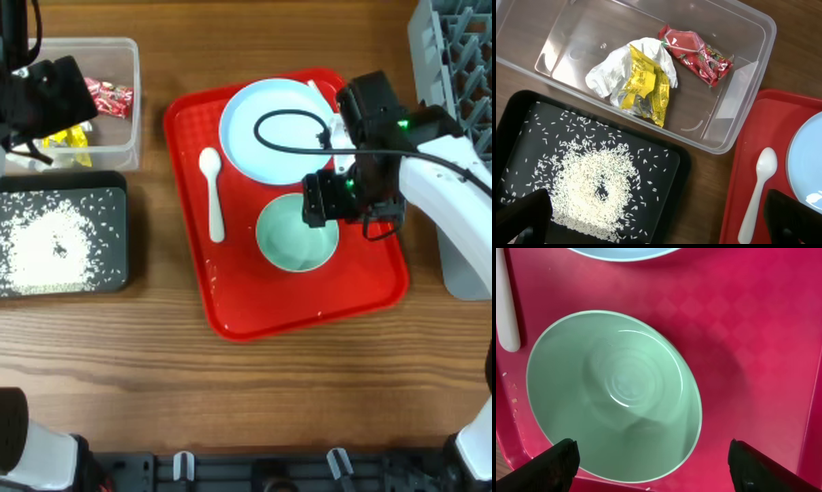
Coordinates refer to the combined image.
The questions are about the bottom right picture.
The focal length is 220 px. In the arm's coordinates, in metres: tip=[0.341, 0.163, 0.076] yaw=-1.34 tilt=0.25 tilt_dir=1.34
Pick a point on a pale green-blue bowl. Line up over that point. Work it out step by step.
Pale green-blue bowl: pixel (614, 394)
Spot straight below the gripper: (678, 382)
Error right in the picture ≈ -0.054 m
Error up in the picture ≈ -0.017 m
Picture right, in the arm's axes = (cos(yaw), sin(yaw)) = (cos(-1.34), sin(-1.34)) = (0.229, -0.973)
Picture up, in the arm's axes = (-sin(yaw), cos(yaw)) = (0.973, 0.229)
Move = error right × picture right + error up × picture up = -0.054 × (0.229, -0.973) + (-0.017) × (0.973, 0.229) = (-0.029, 0.049) m
Target = tip + move = (0.341, 0.163) + (-0.029, 0.049) = (0.312, 0.212) m
Distance to move = √((-0.029)² + 0.049²) = 0.057 m
Lined up before the move (within 0.02 m)? 0.057 ≥ 0.02, so no
